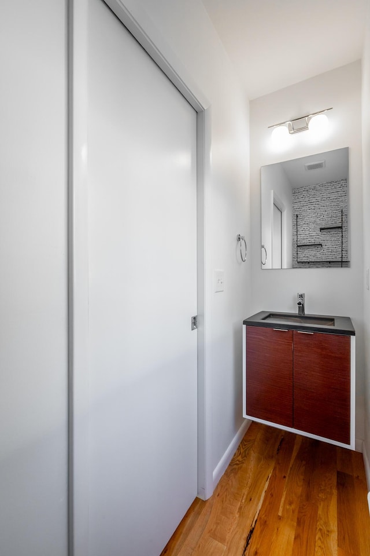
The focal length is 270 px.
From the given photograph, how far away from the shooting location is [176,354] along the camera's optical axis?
126 cm

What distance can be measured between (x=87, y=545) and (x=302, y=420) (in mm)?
1298

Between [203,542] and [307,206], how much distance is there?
208 centimetres

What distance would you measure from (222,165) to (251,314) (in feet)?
3.91

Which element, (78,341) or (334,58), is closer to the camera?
(78,341)

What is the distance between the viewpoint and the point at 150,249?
1080 mm

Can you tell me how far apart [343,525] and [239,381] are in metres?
0.90

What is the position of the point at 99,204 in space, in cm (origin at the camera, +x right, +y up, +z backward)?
(-27, 23, -84)

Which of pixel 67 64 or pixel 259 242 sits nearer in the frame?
pixel 67 64

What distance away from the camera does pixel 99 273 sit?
33.1 inches

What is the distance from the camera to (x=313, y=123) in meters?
1.96

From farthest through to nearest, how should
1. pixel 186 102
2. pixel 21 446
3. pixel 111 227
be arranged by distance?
pixel 186 102, pixel 111 227, pixel 21 446

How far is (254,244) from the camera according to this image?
2240 millimetres

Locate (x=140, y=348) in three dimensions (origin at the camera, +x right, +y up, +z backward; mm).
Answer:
(-172, -269, -1024)

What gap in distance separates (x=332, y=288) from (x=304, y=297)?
197 mm

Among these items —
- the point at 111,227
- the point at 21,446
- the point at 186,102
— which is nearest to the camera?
the point at 21,446

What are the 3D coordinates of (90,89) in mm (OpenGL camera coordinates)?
(-288, 572, -814)

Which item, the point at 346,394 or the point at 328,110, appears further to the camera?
the point at 328,110

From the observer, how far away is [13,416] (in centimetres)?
60

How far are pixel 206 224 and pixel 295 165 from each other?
1103mm

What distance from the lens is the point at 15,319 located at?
0.61 meters

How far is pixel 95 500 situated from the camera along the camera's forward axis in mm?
818

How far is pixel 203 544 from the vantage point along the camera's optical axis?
1.19 m
